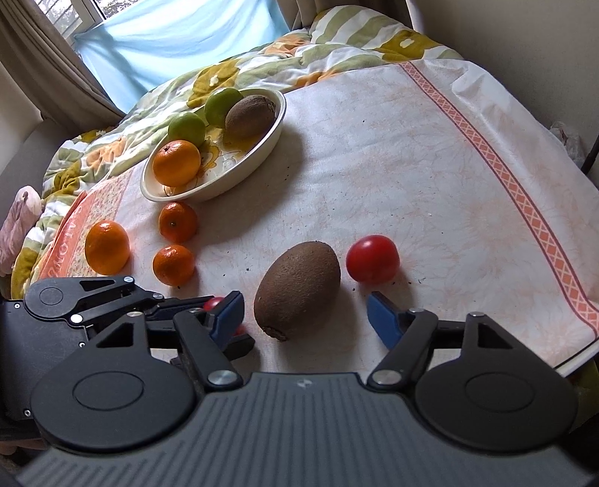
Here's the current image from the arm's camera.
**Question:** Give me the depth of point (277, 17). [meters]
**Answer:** 1.173 m

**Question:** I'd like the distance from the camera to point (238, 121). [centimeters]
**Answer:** 28.7 cm

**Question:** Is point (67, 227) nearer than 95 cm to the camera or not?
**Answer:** Yes

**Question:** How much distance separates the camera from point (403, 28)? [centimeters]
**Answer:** 73.9 cm

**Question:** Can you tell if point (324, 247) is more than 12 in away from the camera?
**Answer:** No

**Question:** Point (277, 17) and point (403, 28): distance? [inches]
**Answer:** 30.8 in

